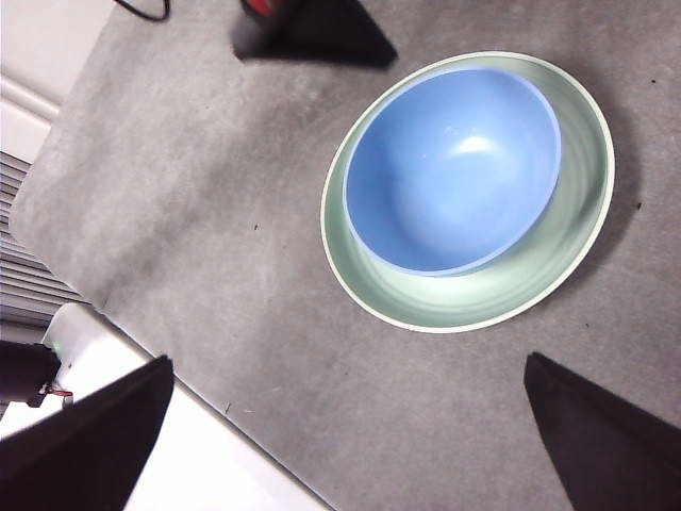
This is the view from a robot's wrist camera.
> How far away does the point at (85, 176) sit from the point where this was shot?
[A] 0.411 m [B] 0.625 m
[B] 0.625 m
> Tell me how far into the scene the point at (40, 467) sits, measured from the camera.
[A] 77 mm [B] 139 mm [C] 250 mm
[A] 77 mm
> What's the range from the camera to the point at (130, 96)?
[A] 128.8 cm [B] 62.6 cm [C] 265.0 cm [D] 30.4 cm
[B] 62.6 cm
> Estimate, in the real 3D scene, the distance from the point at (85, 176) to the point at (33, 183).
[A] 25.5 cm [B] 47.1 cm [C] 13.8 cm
[C] 13.8 cm
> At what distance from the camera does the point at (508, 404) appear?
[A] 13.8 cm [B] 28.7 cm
[B] 28.7 cm
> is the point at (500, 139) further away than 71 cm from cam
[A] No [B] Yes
[A] No
